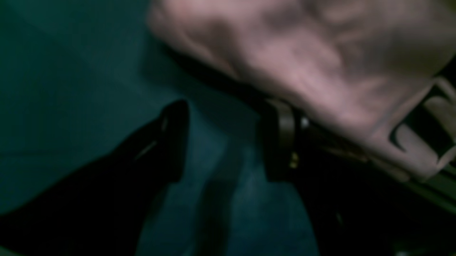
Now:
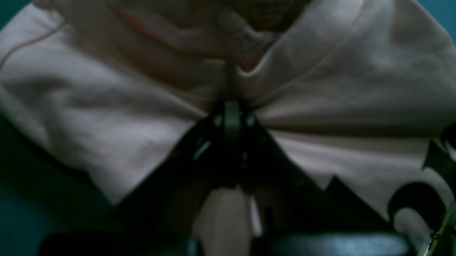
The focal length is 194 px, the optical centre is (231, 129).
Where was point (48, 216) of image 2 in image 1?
[223, 131]
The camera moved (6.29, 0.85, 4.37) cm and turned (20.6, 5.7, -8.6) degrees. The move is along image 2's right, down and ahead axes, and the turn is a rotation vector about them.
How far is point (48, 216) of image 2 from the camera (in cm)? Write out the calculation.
Match in image 1: (223, 131)
Lens distortion: small
Without the rotation = (223, 131) rotated by (-20.6, -5.7, 8.6) degrees = (196, 201)
Shift in x = 196 - 48 = 148 px
Pixels from centre = 196 - 231 = -35 px
Depth = (focal length · move right - pixels from centre · move ahead) / shift = (194 · 6.29 - (-35) · 4.37) / 148 = (1220.26 - (-152.95)) / 148 = 1373.21 / 148 = 9.3 cm
